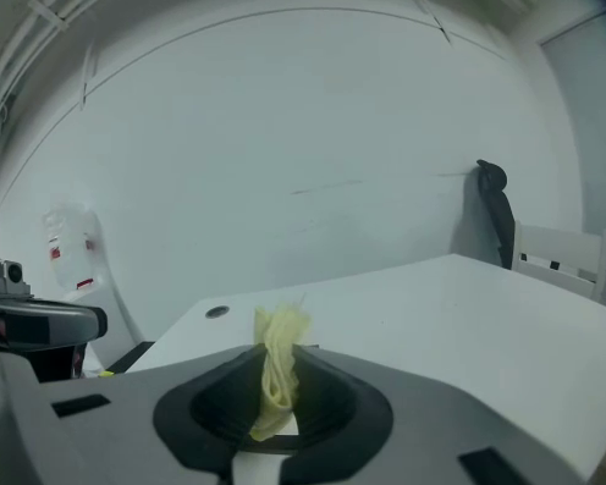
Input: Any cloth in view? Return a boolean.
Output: True
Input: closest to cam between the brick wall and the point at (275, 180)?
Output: Brick wall not visible
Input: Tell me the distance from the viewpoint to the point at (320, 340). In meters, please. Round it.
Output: Roughly 0.29 m
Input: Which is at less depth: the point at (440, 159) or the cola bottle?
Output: Not visible
